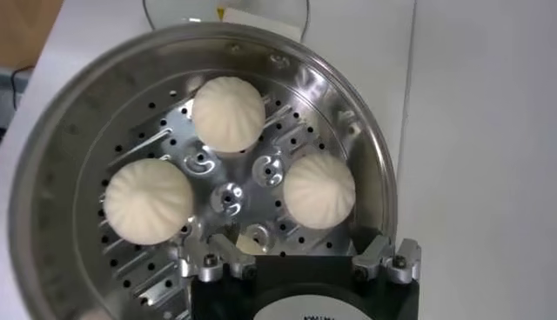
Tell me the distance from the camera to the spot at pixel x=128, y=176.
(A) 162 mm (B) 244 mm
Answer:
(B)
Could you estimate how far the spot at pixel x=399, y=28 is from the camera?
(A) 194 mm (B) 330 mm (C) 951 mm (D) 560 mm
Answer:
(D)
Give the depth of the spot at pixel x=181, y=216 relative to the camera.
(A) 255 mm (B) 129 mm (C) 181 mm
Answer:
(A)
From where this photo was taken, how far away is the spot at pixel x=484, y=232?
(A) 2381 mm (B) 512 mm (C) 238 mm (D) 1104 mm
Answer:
(B)
